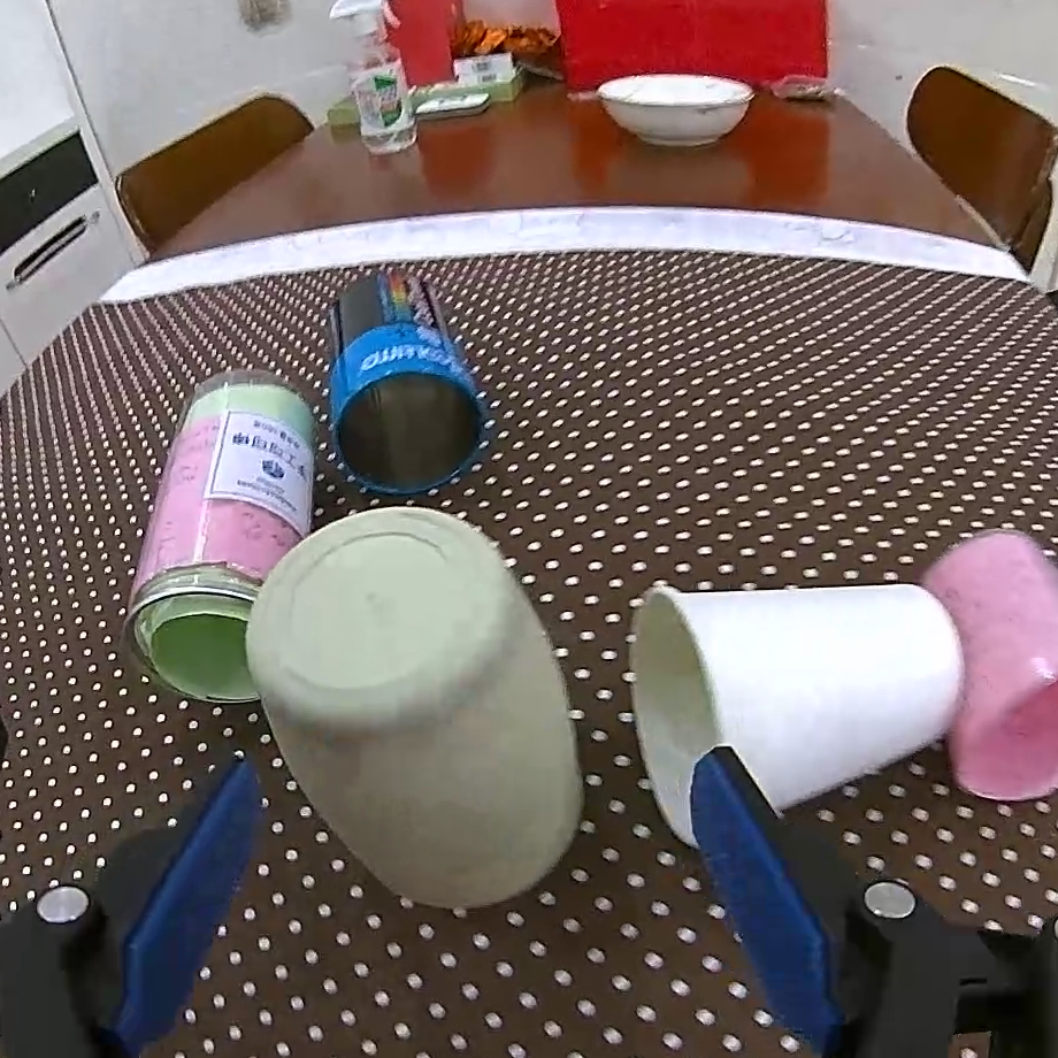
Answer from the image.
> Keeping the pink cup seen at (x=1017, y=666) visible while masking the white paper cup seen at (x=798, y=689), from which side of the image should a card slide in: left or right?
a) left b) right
a
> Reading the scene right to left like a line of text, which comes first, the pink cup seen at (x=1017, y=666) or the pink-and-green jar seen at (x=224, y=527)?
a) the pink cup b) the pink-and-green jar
a
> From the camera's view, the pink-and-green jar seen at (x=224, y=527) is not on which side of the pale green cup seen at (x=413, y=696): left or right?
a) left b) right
b
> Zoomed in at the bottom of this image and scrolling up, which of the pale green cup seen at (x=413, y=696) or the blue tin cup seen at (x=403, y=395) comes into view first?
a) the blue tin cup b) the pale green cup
b
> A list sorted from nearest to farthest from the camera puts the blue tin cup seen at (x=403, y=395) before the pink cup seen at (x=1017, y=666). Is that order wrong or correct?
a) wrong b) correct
a
